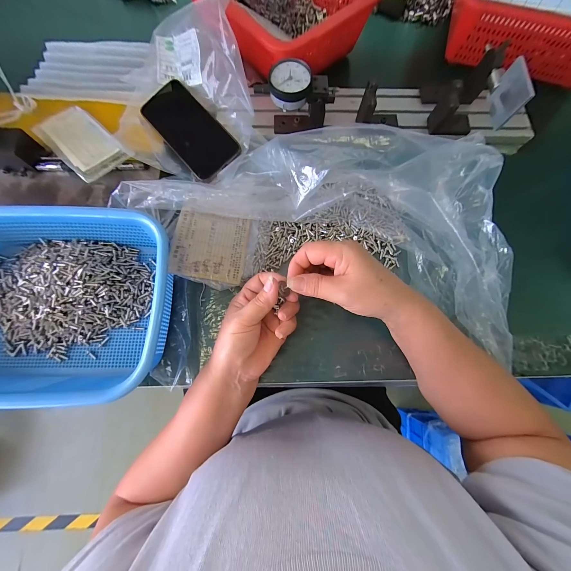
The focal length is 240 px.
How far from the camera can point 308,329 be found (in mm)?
324

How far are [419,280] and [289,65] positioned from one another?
0.327 meters

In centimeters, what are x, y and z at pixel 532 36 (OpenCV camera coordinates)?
(38.5, -38.8, 37.9)

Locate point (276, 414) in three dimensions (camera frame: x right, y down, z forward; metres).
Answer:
(-0.015, 0.208, 0.393)

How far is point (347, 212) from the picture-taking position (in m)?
0.361

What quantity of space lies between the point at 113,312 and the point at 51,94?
0.360 m

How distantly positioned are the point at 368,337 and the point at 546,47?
1.789ft

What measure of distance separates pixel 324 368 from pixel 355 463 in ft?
0.373

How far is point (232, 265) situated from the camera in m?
0.315

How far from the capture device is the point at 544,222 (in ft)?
1.769

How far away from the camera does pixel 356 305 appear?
0.232m

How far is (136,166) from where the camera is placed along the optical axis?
347mm

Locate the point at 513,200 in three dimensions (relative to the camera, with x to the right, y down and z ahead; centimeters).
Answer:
(57.6, -21.5, 61.4)

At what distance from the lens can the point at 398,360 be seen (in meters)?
0.311

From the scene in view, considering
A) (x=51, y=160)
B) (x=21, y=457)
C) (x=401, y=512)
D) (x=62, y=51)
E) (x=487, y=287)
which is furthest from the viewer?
(x=21, y=457)

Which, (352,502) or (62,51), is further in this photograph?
(62,51)

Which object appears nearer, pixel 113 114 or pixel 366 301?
pixel 366 301

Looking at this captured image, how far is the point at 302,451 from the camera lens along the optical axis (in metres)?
0.230

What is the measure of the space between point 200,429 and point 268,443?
0.081 metres

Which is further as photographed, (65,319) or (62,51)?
(62,51)

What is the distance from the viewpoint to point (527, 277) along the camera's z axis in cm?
56.8

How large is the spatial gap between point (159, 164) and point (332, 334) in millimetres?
341

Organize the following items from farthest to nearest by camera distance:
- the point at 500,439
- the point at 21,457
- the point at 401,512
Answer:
the point at 21,457 > the point at 500,439 > the point at 401,512
